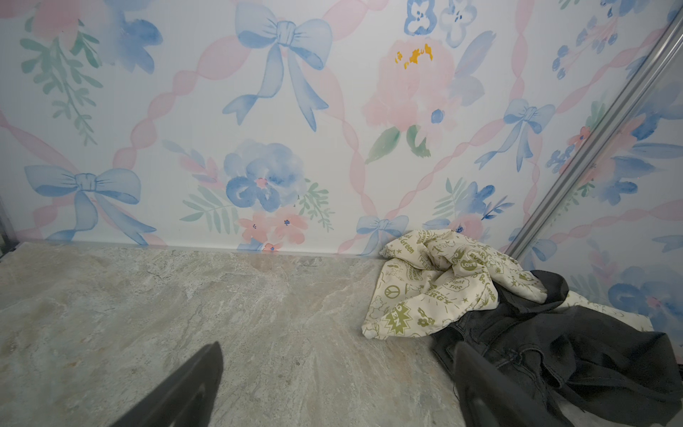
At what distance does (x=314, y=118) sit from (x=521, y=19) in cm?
42.1

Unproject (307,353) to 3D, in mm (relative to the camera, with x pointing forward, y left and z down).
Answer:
(358, 43, 188)

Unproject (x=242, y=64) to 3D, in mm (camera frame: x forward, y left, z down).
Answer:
(366, 143, -222)

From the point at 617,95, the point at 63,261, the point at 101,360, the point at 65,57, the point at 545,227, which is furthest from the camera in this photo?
the point at 545,227

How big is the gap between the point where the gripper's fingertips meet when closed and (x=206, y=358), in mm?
46

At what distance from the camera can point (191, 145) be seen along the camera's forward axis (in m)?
0.400

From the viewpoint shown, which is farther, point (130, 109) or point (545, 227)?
point (545, 227)

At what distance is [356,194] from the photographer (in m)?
0.537

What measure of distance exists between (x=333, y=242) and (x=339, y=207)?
91 mm

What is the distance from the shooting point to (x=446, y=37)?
1.395ft

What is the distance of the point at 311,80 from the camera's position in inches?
15.82

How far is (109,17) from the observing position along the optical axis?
0.305m

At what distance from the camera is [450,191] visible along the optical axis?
60.9 cm

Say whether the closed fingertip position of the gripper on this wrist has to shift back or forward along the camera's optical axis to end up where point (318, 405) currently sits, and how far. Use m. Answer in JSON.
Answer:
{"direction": "forward", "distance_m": 0.214}

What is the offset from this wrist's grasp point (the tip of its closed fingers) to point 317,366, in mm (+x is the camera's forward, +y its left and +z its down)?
(253, 26, 149)

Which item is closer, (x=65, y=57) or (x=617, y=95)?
(x=65, y=57)

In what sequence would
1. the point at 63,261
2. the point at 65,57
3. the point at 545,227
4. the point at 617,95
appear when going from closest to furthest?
the point at 65,57 < the point at 63,261 < the point at 617,95 < the point at 545,227

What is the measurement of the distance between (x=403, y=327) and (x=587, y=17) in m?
0.664

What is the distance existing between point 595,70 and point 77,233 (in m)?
1.096

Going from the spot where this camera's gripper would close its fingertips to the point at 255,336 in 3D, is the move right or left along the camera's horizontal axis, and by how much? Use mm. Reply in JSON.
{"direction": "left", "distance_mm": 120}

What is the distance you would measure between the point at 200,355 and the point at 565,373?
19.60 inches

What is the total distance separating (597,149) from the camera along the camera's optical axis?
62.1cm

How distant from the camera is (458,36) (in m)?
0.430

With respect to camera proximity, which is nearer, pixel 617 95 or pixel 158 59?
pixel 158 59

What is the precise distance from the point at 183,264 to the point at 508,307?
1.950ft

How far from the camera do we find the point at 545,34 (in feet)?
1.538

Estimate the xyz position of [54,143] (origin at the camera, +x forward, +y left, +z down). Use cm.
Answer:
(35.1, 41.4, -10.5)
